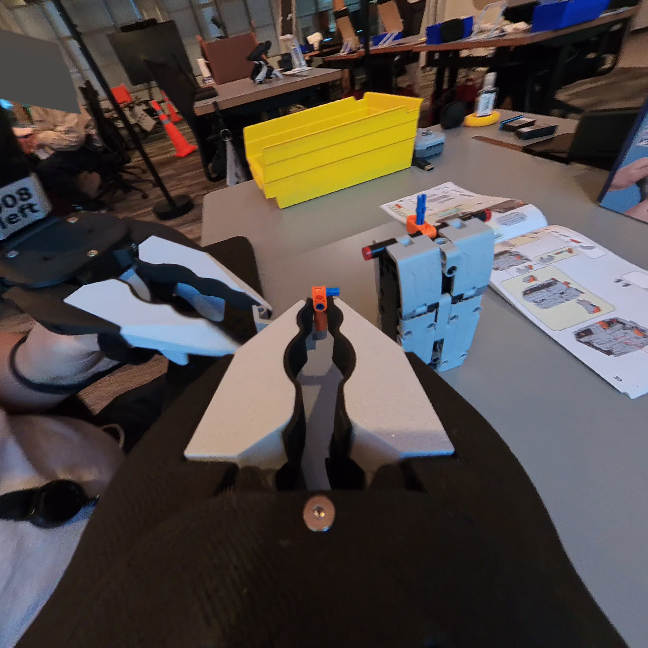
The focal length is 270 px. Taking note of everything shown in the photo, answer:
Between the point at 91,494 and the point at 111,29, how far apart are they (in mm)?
7823

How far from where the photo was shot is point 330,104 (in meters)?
0.575

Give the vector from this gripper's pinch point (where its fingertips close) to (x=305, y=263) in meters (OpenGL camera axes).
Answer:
(-0.022, 0.067, -0.207)

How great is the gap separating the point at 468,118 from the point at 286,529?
831mm

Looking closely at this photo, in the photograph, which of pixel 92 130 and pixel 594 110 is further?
pixel 92 130

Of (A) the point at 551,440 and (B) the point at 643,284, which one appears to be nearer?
(A) the point at 551,440

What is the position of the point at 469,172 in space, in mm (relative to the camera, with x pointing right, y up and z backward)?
(247, 258, -462)

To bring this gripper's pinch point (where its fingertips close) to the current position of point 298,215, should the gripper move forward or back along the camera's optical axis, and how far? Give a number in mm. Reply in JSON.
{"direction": "forward", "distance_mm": 311}

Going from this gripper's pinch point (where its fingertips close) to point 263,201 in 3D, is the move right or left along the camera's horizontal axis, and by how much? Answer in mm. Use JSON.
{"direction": "left", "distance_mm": 118}

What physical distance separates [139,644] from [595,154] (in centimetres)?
64.2

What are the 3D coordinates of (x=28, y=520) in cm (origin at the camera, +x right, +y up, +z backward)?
(-19.3, -12.8, -17.8)

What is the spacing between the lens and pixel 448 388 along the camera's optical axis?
8.1 centimetres

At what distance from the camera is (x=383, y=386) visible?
82 mm

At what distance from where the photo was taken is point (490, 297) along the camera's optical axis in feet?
0.860

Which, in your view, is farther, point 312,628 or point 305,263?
point 305,263

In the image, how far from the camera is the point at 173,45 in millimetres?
4585

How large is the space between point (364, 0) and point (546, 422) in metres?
3.477

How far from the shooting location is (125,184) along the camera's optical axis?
322.5cm

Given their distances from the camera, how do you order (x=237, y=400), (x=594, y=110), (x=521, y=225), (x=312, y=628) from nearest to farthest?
(x=312, y=628) < (x=237, y=400) < (x=521, y=225) < (x=594, y=110)

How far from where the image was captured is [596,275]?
0.831ft

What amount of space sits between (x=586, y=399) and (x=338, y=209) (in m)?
0.394

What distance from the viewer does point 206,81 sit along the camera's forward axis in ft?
8.607

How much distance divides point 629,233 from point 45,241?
1.687 feet

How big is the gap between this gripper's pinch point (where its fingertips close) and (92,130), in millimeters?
3864

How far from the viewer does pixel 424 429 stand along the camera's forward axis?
0.070 m

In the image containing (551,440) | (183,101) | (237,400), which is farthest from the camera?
(183,101)

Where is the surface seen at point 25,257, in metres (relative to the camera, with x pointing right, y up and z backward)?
(-0.177, 0.040, -0.162)
